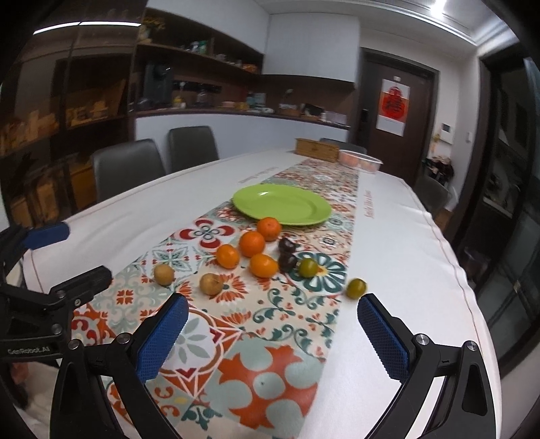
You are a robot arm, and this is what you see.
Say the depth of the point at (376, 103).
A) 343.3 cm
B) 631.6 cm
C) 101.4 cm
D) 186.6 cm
D)
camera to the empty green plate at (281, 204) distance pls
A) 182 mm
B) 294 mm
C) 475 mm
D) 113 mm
C)
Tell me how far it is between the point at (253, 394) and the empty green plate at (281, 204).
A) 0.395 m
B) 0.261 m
A)
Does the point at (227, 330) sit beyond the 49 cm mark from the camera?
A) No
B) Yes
A)
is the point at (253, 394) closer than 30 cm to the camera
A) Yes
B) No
A)
